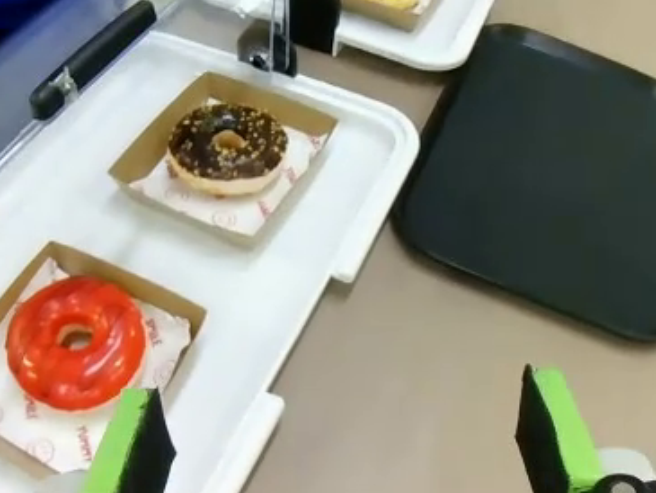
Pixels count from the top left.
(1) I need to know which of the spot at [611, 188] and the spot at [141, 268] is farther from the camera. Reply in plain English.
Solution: The spot at [611, 188] is farther.
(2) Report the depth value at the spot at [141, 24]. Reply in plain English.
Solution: Its depth is about 32.0 cm.
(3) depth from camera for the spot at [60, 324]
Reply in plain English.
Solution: Estimated at 39.3 cm.
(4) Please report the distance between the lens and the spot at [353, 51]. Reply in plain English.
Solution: 64.6 cm, roughly.
